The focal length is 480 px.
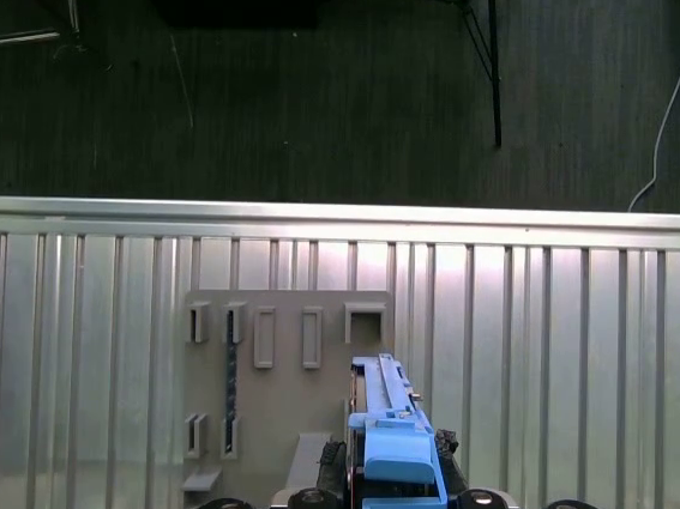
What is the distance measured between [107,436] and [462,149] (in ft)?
3.54

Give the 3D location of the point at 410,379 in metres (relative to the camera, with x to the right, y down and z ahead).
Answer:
(0.071, 0.126, 0.474)

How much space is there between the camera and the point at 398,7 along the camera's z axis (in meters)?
1.30

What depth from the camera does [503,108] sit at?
4.191 ft

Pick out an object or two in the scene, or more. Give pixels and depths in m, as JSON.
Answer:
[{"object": "disk", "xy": [389, 429], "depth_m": 0.134}]

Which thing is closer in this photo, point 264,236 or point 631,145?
point 264,236

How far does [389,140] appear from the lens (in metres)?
1.28

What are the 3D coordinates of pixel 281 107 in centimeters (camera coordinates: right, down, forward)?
(-15.8, -39.8, 129.3)

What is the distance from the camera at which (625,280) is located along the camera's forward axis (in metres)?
0.47

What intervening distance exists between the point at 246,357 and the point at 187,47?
1.13 meters

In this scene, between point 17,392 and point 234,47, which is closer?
point 17,392

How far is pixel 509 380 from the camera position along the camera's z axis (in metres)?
0.47

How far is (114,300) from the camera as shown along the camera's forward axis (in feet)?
1.59

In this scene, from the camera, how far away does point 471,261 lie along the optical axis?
48.0cm

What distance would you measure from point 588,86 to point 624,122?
140 mm

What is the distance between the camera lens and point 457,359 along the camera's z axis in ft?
1.55

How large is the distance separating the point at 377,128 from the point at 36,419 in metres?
1.03
